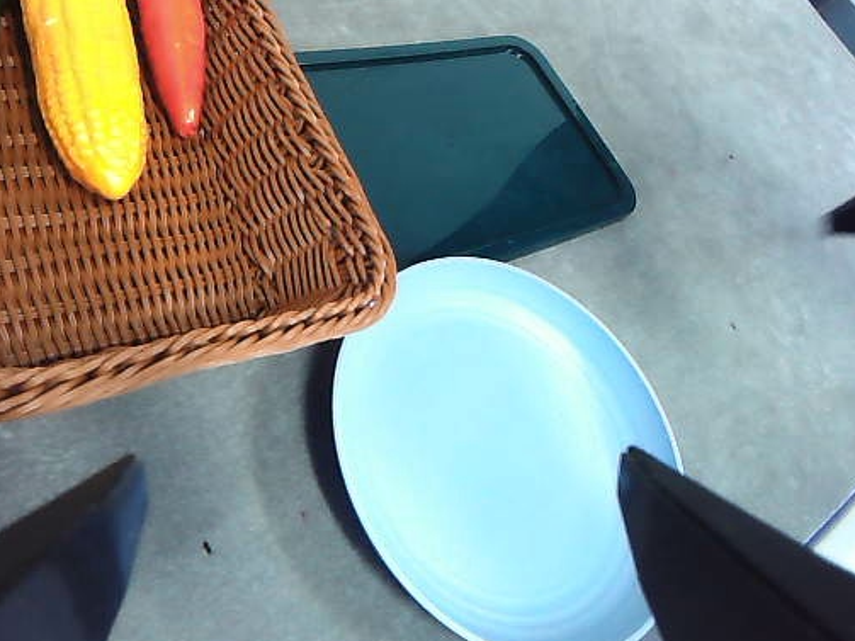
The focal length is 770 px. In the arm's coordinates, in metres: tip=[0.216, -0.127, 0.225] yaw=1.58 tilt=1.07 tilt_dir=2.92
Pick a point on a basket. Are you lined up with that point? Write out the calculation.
Basket: pixel (170, 243)
Where the gripper would land if it went straight down: below the picture
Error right in the picture ≈ -0.032 m
Error up in the picture ≈ 0.183 m
Picture right, in the arm's axes = (cos(yaw), sin(yaw)) = (cos(1.58), sin(1.58)) = (-0.009, 1.000)
Picture up, in the arm's axes = (-sin(yaw), cos(yaw)) = (-1.000, -0.009)
Move = error right × picture right + error up × picture up = -0.032 × (-0.009, 1.000) + 0.183 × (-1.000, -0.009) = (-0.183, -0.034) m
Goal = tip + move = (0.216, -0.127) + (-0.183, -0.034) = (0.033, -0.161) m
Distance to move = √((-0.183)² + (-0.034)²) = 0.186 m
Lined up (within 0.02 m)? 0.186 ≥ 0.02, so no
